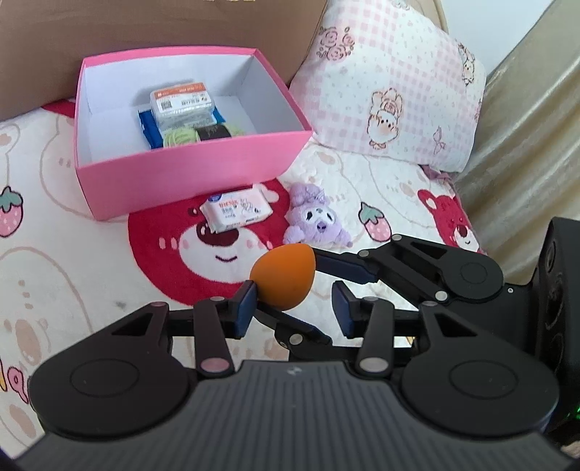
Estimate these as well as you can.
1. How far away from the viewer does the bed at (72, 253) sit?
23.2 cm
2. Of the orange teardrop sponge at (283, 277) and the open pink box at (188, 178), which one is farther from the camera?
The open pink box
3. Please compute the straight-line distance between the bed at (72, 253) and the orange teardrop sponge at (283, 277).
25.1 cm
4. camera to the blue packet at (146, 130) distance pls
33.1 cm
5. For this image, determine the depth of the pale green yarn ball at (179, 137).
28.8 cm
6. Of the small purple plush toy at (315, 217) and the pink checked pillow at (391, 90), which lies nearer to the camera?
The small purple plush toy
